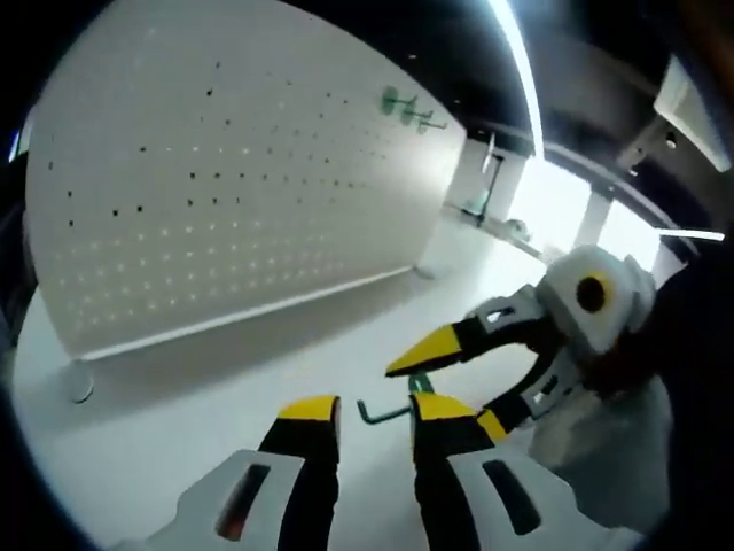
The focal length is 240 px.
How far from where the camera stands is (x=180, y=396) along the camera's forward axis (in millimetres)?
157

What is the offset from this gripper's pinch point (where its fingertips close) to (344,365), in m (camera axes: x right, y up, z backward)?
(-0.028, -0.048, -0.147)

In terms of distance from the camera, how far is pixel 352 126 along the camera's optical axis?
0.852 ft

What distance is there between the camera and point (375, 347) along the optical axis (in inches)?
12.40

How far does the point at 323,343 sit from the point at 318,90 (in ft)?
0.976

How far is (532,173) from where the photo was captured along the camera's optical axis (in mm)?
3849

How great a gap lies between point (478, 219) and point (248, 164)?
7.387 ft

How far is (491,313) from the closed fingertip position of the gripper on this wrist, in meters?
0.096

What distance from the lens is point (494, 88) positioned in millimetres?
2522

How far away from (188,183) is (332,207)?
0.617 feet

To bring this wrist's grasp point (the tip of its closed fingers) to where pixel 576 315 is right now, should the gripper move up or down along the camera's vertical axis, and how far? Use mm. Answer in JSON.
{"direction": "up", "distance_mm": 28}

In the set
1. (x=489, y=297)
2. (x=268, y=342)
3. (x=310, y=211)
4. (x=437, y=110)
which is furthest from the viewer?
(x=489, y=297)

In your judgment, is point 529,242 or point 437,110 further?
point 529,242

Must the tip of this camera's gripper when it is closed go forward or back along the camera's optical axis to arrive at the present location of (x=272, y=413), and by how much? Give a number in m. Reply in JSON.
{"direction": "forward", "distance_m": 0.063}

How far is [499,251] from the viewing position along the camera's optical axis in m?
1.251

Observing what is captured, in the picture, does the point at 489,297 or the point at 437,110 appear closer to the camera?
the point at 437,110

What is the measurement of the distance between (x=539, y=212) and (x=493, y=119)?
2087 mm

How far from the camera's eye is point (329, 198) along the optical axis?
0.980 feet

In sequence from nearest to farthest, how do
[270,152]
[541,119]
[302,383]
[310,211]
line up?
[270,152], [302,383], [310,211], [541,119]

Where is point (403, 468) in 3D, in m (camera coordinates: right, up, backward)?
(0.029, -0.169, -0.171)

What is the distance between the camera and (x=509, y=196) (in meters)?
4.242

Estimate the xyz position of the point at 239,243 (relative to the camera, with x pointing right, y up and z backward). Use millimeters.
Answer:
(-142, 40, -234)

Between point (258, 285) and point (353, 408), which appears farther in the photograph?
point (258, 285)

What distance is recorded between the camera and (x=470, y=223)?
6.919 feet

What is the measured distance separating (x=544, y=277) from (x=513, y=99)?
4.352m

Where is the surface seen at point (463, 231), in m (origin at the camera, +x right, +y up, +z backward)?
(0.588, 0.312, -1.442)

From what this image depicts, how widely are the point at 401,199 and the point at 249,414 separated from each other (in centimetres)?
39.8
